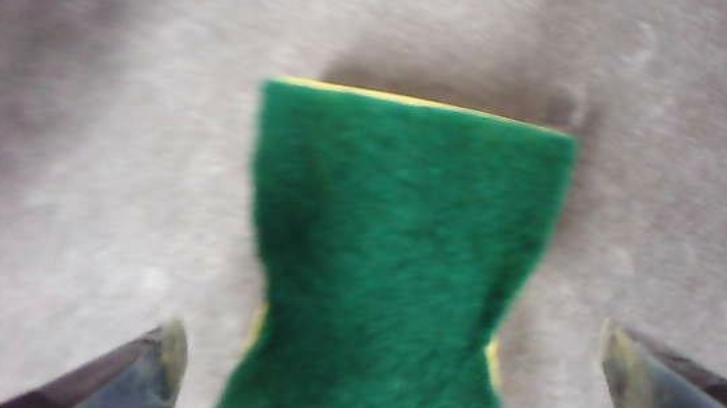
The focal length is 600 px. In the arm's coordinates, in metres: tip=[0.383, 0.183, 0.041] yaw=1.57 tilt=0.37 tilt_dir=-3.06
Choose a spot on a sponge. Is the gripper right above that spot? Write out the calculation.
Sponge: pixel (406, 212)
Going straight down, the gripper lands at: (396, 336)
Gap right in the picture ≈ 0.002 m
Gap up in the picture ≈ 0.027 m
Picture right, in the arm's axes = (cos(yaw), sin(yaw)) = (cos(1.57), sin(1.57)) = (0.001, 1.000)
Picture up, in the arm's axes = (-sin(yaw), cos(yaw)) = (-1.000, 0.001)
Move = gap right × picture right + gap up × picture up = 0.002 × (0.001, 1.000) + 0.027 × (-1.000, 0.001) = (-0.027, 0.002) m
New position = tip + move = (0.383, 0.183) + (-0.027, 0.002) = (0.356, 0.185) m
Length of the move = √((-0.027)² + 0.002²) = 0.027 m
Lined up (within 0.02 m)? 0.027 ≥ 0.02, so no
